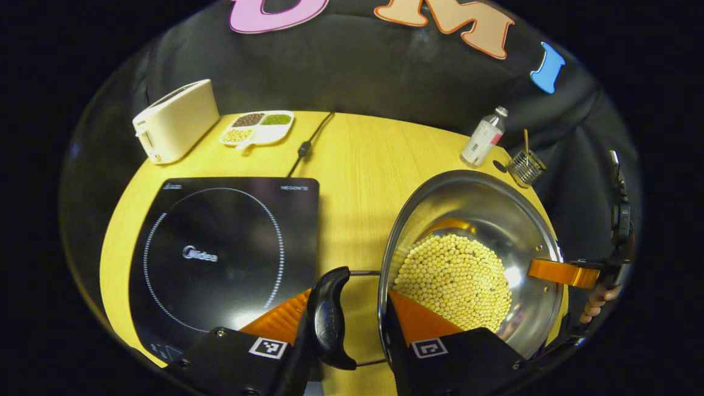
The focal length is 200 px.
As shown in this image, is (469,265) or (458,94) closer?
(469,265)

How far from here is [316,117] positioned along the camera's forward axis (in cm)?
44.2

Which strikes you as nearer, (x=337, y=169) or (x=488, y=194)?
(x=488, y=194)

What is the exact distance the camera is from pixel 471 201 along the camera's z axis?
19.3cm

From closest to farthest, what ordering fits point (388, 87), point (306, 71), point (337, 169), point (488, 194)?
1. point (488, 194)
2. point (337, 169)
3. point (306, 71)
4. point (388, 87)

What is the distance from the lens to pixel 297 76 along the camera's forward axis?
381mm

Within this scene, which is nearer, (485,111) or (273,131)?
(273,131)

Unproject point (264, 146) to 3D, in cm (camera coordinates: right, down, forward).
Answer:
(-17.3, -11.8, 34.8)

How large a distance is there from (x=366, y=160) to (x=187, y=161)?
0.377 m

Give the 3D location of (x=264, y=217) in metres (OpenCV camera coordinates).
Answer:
(-0.097, 0.024, 0.200)

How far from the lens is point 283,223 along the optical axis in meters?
0.201

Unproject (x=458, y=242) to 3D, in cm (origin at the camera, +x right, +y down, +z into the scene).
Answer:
(13.0, 5.9, 20.6)

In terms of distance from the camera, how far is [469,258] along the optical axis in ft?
0.636

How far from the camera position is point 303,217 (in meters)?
0.211

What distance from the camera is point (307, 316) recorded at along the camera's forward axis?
92 mm

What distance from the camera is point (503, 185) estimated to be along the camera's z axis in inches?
6.99

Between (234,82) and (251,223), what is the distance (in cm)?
47.6

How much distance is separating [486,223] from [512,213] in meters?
0.039

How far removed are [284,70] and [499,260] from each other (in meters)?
0.600

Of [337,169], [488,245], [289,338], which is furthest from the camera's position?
[337,169]

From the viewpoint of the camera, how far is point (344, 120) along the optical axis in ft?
1.465

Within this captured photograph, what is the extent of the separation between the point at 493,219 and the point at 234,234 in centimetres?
30.6

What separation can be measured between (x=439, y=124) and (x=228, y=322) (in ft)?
2.133
